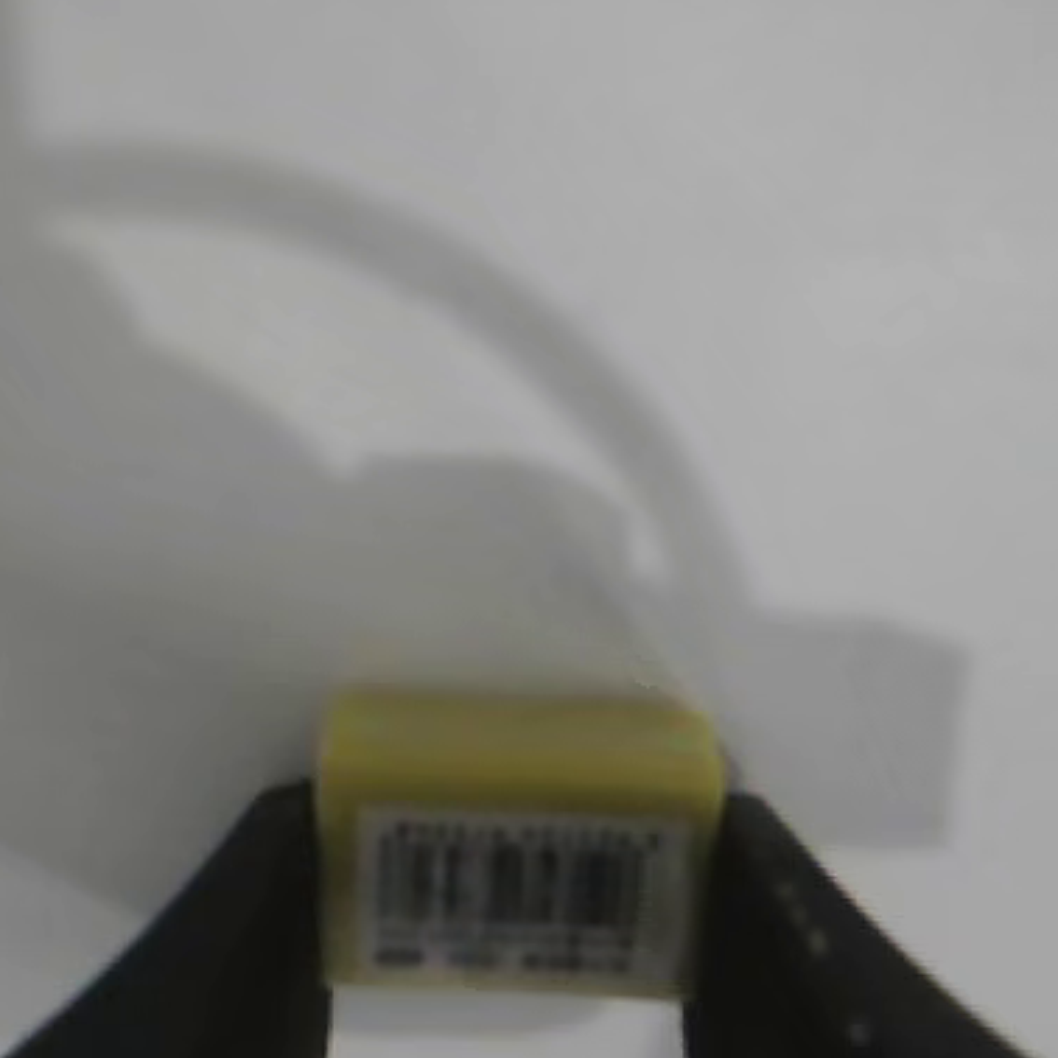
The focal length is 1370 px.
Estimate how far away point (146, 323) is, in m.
0.10
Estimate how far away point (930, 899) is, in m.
0.12
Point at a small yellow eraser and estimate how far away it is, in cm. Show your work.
Pixel: (519, 835)
Endpoints: (318, 836), (709, 851)
Apparent size = √((709 - 318)² + (851 - 836)²) = 391 px
Physical size ≈ 3.1 cm
Depth = focal length × physical size / apparent size = 1370 × 3.1 / 391 = 10.9 cm
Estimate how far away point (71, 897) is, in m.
0.12
